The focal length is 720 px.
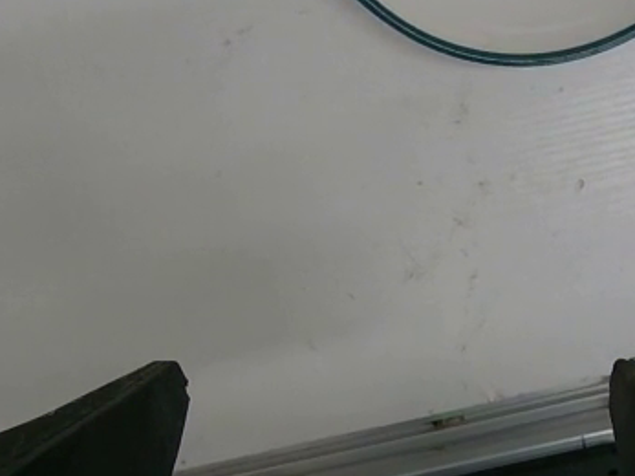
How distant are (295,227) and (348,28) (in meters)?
0.089

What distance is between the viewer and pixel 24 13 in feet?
0.942

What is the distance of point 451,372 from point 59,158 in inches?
8.09

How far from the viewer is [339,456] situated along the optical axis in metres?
0.391

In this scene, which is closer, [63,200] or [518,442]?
[63,200]

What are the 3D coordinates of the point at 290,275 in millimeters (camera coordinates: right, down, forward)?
(-12, 18, 336)

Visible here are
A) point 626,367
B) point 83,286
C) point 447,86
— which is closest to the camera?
point 626,367

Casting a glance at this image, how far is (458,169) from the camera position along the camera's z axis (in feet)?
1.009

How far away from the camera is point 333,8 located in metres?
0.280

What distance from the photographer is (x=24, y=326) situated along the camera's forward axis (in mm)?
355

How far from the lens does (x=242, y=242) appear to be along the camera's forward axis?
329 mm

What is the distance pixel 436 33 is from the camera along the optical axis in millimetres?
269

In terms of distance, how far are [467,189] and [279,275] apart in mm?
95

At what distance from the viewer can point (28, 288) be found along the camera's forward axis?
1.130 feet

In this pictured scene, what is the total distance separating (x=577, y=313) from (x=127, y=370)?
8.86 inches

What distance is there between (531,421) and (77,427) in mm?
314

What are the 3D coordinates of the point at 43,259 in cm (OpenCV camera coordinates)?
(-12.0, 1.0, 33.7)

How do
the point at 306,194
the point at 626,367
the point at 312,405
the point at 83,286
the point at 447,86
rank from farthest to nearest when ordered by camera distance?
the point at 312,405
the point at 83,286
the point at 306,194
the point at 447,86
the point at 626,367

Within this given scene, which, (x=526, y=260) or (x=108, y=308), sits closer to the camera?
(x=526, y=260)

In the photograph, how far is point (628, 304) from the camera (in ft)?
1.107

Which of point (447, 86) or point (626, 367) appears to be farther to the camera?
point (447, 86)

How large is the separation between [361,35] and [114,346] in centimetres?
19.0

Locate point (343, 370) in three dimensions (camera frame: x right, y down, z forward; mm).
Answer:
(13, 68, 362)
